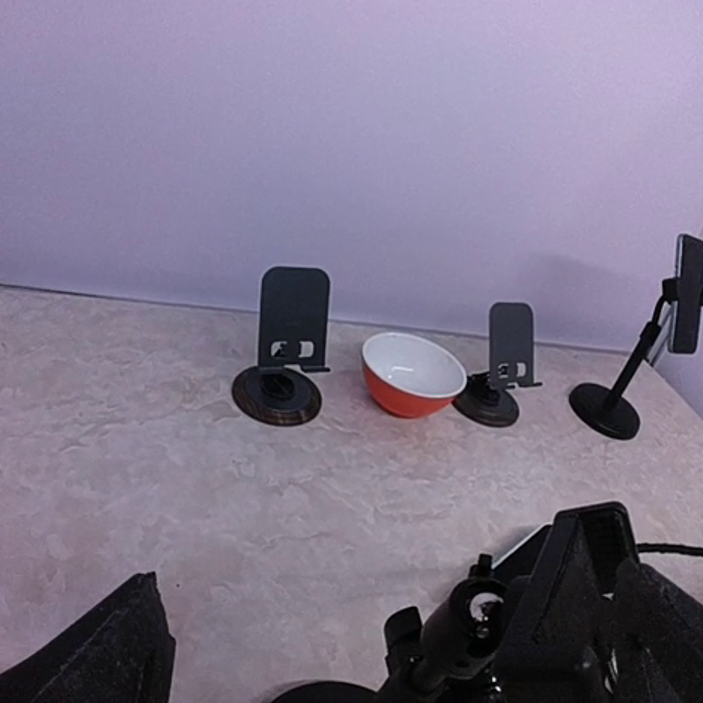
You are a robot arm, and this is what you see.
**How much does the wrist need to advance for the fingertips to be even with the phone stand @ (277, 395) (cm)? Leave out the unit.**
38.9

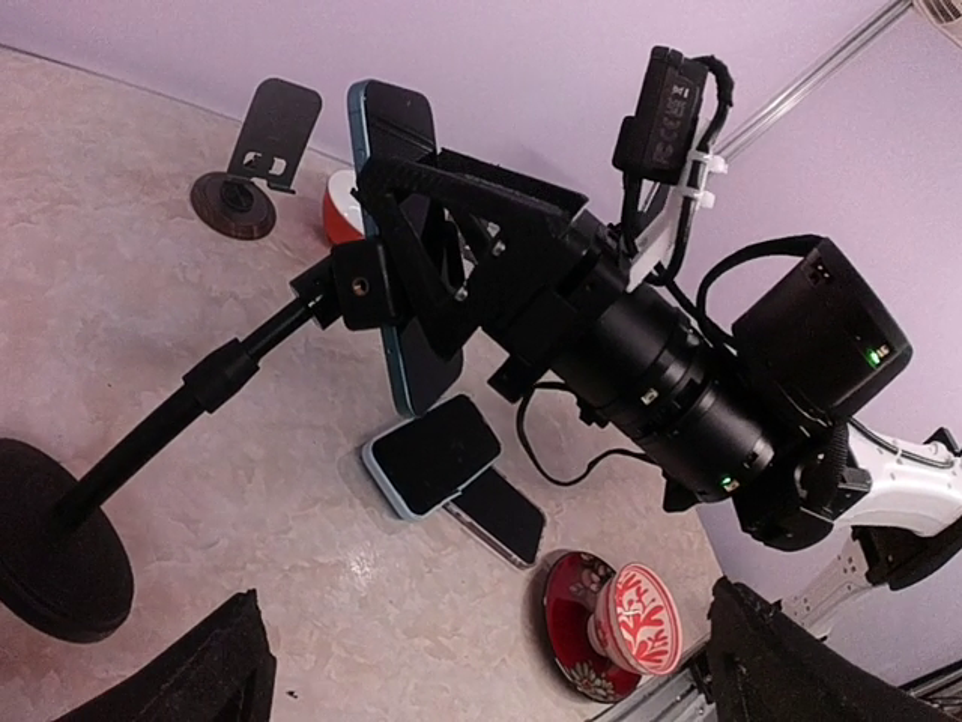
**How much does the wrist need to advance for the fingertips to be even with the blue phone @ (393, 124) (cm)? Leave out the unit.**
17.0

